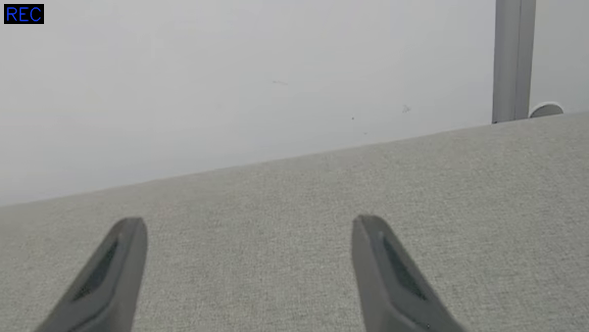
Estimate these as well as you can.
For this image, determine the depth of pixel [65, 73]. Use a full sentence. In this image, the depth of pixel [65, 73] is roughly 55.4cm.
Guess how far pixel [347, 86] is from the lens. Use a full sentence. Relative to the camera, pixel [347, 86] sits at a depth of 60.0cm.
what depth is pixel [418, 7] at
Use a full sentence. The camera is separated from pixel [418, 7] by 56.3cm.
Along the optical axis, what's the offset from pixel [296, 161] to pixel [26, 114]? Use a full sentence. The depth offset of pixel [26, 114] relative to pixel [296, 161] is 13.1cm.
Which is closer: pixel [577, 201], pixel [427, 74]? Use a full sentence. In this photo, of pixel [577, 201] and pixel [427, 74], the one closer to the camera is pixel [577, 201].
